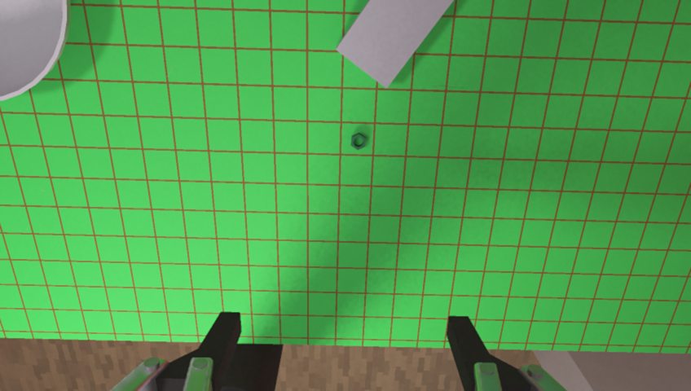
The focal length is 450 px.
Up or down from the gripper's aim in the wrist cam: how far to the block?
101 millimeters up
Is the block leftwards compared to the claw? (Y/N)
N
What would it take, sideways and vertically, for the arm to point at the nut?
10 millimeters to the right and 16 millimeters up
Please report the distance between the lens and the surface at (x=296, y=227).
438 millimeters
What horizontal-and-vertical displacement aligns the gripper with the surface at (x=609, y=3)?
212 millimeters to the right and 125 millimeters up
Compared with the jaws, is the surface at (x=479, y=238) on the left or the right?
right
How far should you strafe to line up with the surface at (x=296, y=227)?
50 millimeters to the left
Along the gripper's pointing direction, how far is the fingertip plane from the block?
221 millimeters
